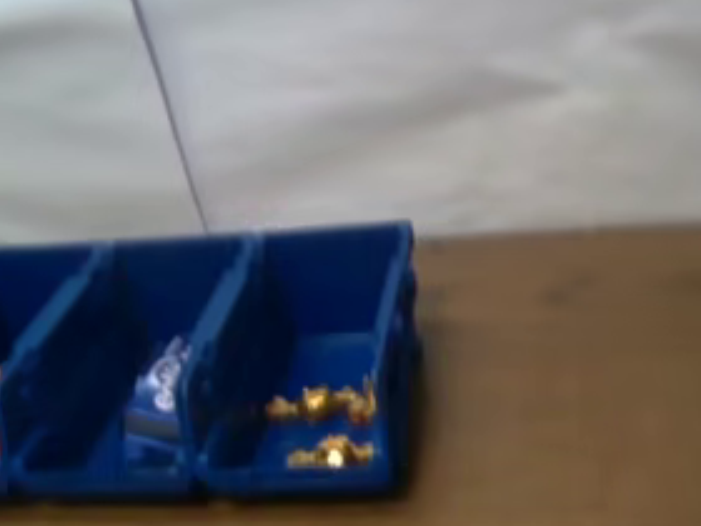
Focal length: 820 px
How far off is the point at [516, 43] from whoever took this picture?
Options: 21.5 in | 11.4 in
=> 21.5 in
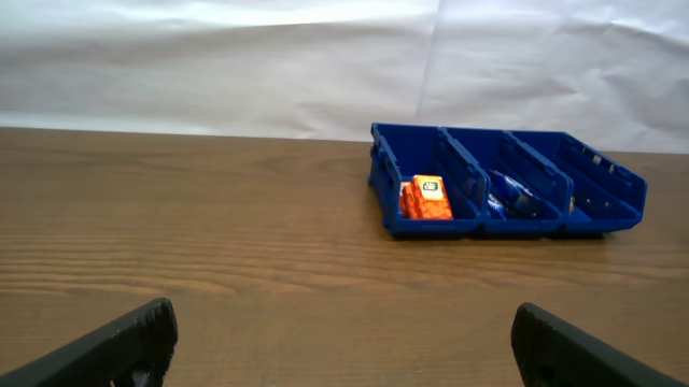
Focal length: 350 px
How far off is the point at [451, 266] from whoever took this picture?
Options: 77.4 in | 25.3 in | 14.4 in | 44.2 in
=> 14.4 in
